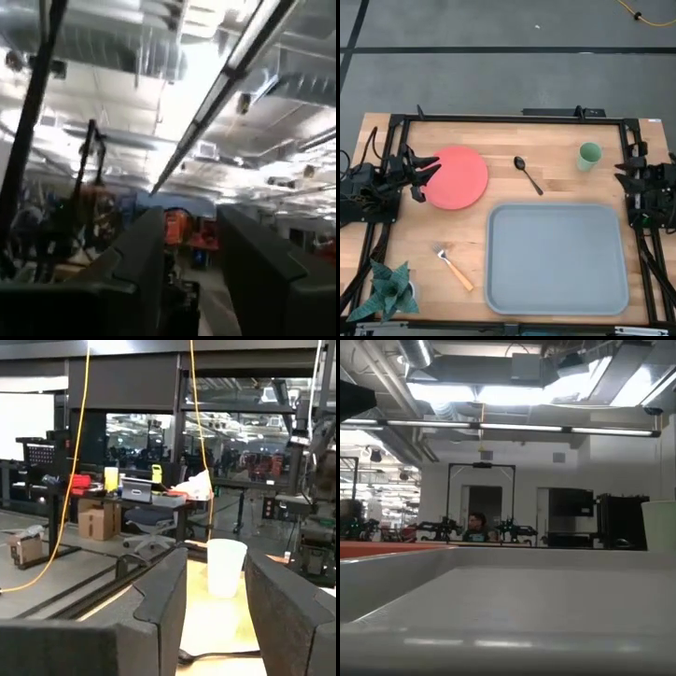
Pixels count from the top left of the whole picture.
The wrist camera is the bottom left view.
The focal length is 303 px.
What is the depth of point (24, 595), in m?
2.252
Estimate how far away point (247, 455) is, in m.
3.681
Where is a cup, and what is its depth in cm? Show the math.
Location: (225, 569)
Edges: (226, 539), (226, 598)
Apparent span = 598 − 539 = 59 px
True span ≈ 12.1 cm
Distance from the camera = focal length × true span / apparent span = 303 × 12.1 / 59 = 62.1 cm
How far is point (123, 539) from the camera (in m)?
3.880
